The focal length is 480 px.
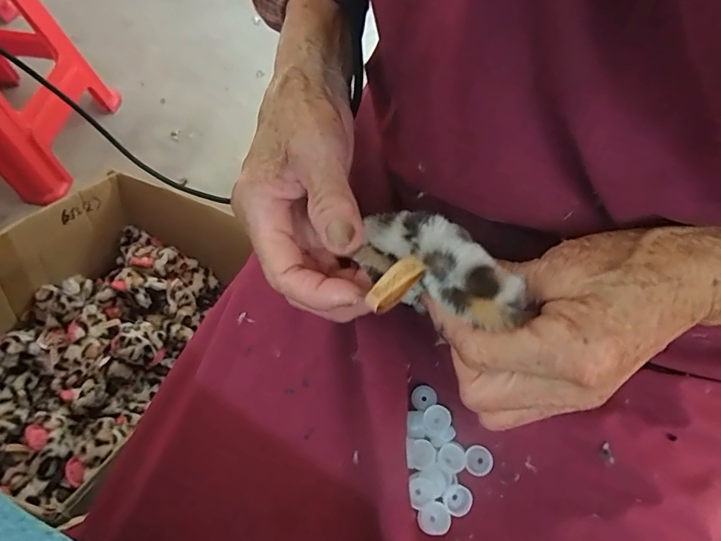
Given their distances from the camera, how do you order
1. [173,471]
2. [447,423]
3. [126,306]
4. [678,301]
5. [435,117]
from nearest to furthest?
[678,301], [435,117], [173,471], [447,423], [126,306]

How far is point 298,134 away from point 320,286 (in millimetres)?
74

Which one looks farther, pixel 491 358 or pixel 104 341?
pixel 104 341

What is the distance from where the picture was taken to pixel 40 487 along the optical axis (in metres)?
0.638

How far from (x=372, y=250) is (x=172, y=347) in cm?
68.8

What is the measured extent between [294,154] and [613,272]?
0.150 meters

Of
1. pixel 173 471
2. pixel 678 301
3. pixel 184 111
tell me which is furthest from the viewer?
pixel 184 111

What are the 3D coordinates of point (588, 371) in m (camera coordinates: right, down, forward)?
(0.088, 0.039, 0.185)

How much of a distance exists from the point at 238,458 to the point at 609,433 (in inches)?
8.19

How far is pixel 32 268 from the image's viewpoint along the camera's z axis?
0.782 m

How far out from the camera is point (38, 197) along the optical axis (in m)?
1.130

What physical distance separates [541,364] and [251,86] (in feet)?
4.256

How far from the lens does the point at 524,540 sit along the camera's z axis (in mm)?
261

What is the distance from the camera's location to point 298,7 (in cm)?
27.2

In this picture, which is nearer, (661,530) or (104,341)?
(661,530)

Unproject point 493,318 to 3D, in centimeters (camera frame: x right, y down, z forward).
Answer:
(5.5, 2.0, 20.0)

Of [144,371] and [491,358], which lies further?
[144,371]

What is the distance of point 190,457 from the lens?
271mm

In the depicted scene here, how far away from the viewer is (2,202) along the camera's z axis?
1.151 metres

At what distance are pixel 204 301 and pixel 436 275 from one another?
0.789 meters

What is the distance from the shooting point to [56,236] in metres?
0.804

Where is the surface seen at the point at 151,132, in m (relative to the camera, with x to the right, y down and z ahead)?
(-0.529, -0.347, 1.209)

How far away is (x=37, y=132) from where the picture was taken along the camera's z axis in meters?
1.043
